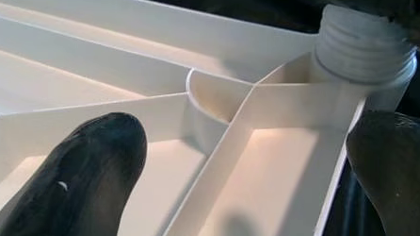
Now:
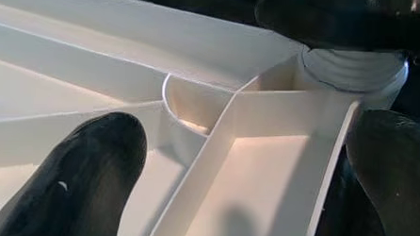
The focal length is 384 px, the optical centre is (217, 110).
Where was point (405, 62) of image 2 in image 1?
[412, 55]
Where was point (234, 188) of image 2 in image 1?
[253, 174]
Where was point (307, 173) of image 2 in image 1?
[321, 160]
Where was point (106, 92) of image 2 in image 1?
[129, 87]
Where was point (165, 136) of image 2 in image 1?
[188, 126]
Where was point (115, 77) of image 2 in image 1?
[141, 74]
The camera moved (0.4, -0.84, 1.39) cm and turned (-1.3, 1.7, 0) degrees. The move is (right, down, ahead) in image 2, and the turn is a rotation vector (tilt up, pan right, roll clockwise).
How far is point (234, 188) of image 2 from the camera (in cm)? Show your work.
Same point in image 1: (253, 174)
Lens distortion: small
Without the rotation = (253, 174) rotated by (1.3, -1.7, 0) degrees = (241, 165)
Shift in y = 165 - 188 = -23 px
Pixels from centre = 165 - 110 = 55 px
Depth = (focal length × move down - pixels from centre × move ahead) / shift = (384 × (-0.84) - 55 × 1.39) / (-23) = (-322.56 - 76.45) / (-23) = -399.01 / (-23) = 17.3 cm
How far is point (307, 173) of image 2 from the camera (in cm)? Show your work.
Same point in image 1: (321, 160)
Lens distortion: small
Without the rotation = (321, 160) rotated by (1.3, -1.7, 0) degrees = (309, 151)
Shift in y = 151 - 173 = -22 px
Pixels from centre = 151 - 110 = 41 px
Depth = (focal length × move down - pixels from centre × move ahead) / shift = (384 × (-0.84) - 41 × 1.39) / (-22) = (-322.56 - 56.99) / (-22) = -379.55 / (-22) = 17.3 cm
